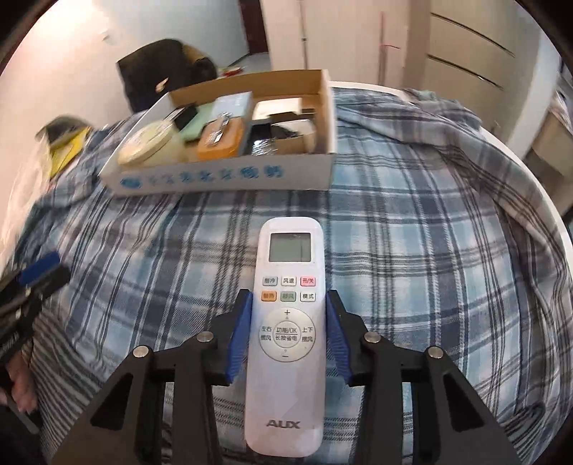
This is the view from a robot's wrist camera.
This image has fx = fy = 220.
how far between the white AUX remote at (286,321) and the shallow cardboard box at (221,176)
Answer:
Around 118 millimetres
how far between the surface at (304,52) and the orange case at (224,141)
Answer:
Around 1479 millimetres
how far between the surface at (298,166) and the surface at (407,128)
Answer:
Around 143 millimetres
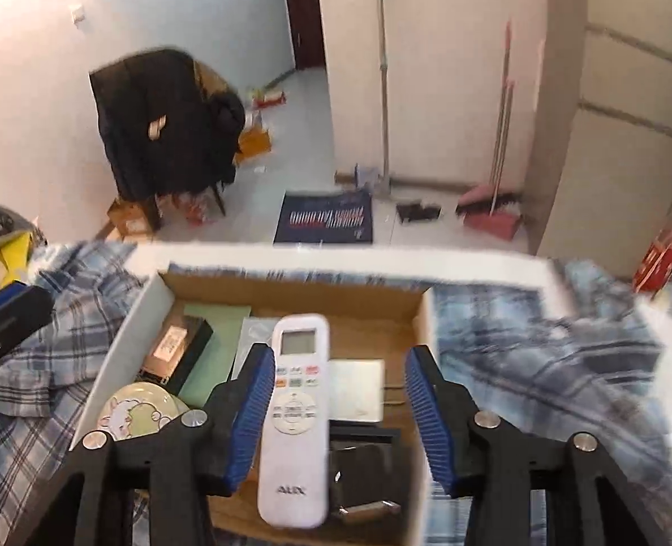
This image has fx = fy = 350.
how far between the surface at (201,426) and the plaid cloth at (564,372)
Answer:
Around 241 millimetres
how far between the surface at (427,488) and the remote control at (294,417)
Answer:
Around 89 millimetres
how far between the surface at (375,207) and the surface at (375,130)
Answer:
Around 362 millimetres
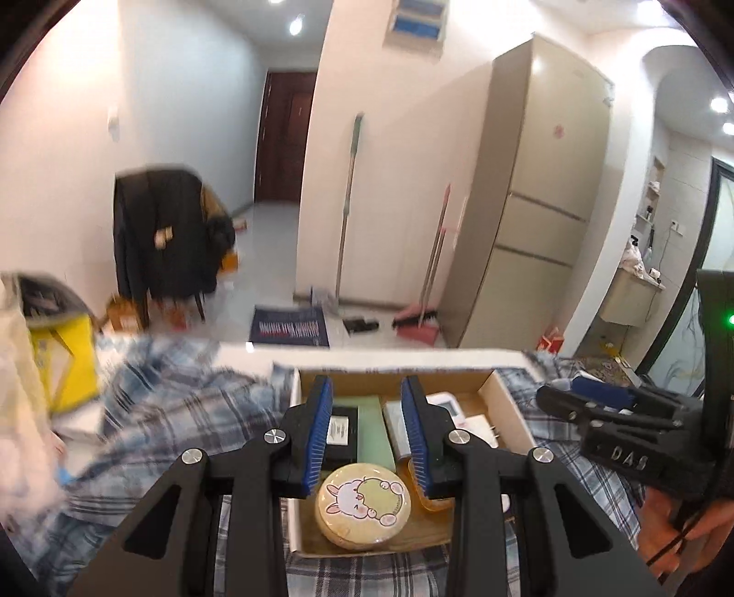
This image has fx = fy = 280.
how far between the black case at (340,434) and the surface at (287,436)
Answer:
Around 179 millimetres
how far between the surface at (289,438) and the surface at (408,299)
Answer:
Around 1759 millimetres
how far between the surface at (355,165) and the round tin at (363,505)
Answer:
Around 1515 millimetres
